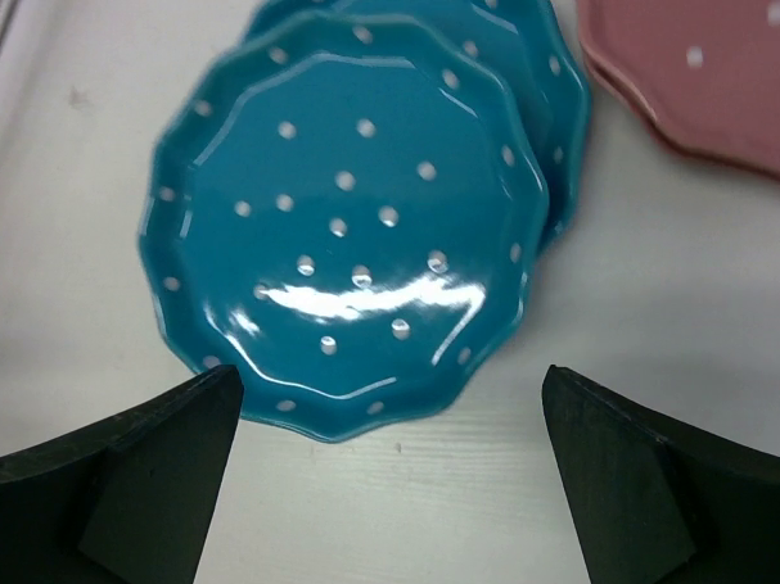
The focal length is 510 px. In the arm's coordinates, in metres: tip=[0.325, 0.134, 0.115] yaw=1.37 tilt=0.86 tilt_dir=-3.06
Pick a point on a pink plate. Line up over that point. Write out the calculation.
Pink plate: pixel (711, 69)
Going straight down, the gripper lands at: (445, 346)
Error right in the image: about 0.103 m
Error up in the image: about 0.110 m
Image right, in the arm's axes = (cos(yaw), sin(yaw)) = (cos(1.37), sin(1.37)) = (0.199, 0.980)
Image up, in the arm's axes = (-sin(yaw), cos(yaw)) = (-0.980, 0.199)
Move = error right * image right + error up * image up = 0.103 * (0.199, 0.980) + 0.110 * (-0.980, 0.199) = (-0.087, 0.123) m
Goal = tip + move = (0.325, 0.134) + (-0.087, 0.123) = (0.238, 0.257) m
Distance to move = sqrt((-0.087)^2 + 0.123^2) = 0.151 m
Lined up before the move (within 0.02 m)? 0.151 >= 0.02, so no
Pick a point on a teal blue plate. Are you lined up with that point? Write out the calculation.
Teal blue plate: pixel (343, 223)
Going straight down, the gripper lands at: (445, 346)
Error right in the image: about -0.049 m
Error up in the image: about 0.056 m
Image right, in the arm's axes = (cos(yaw), sin(yaw)) = (cos(1.37), sin(1.37)) = (0.199, 0.980)
Image up, in the arm's axes = (-sin(yaw), cos(yaw)) = (-0.980, 0.199)
Move = error right * image right + error up * image up = -0.049 * (0.199, 0.980) + 0.056 * (-0.980, 0.199) = (-0.065, -0.037) m
Goal = tip + move = (0.325, 0.134) + (-0.065, -0.037) = (0.260, 0.097) m
Distance to move = sqrt((-0.065)^2 + (-0.037)^2) = 0.075 m
Lined up (within 0.02 m)? 0.075 >= 0.02, so no
